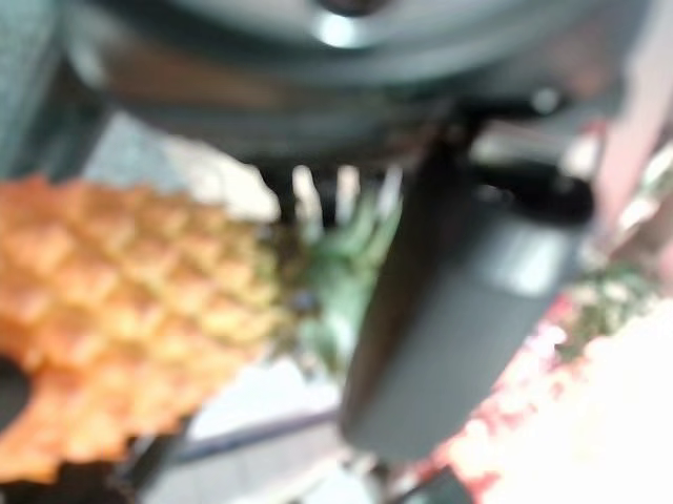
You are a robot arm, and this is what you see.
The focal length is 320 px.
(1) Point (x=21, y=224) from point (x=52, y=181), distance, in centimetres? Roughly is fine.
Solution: Somewhere around 15 cm.
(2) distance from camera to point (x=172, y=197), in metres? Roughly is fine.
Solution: Somewhere near 0.14 m.
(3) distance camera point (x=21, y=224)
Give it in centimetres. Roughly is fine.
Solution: 10 cm or so.
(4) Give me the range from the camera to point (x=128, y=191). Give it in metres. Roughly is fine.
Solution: I'd say 0.13 m.
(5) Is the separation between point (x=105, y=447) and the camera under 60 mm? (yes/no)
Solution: No
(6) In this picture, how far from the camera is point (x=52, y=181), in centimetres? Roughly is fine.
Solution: Approximately 21 cm.
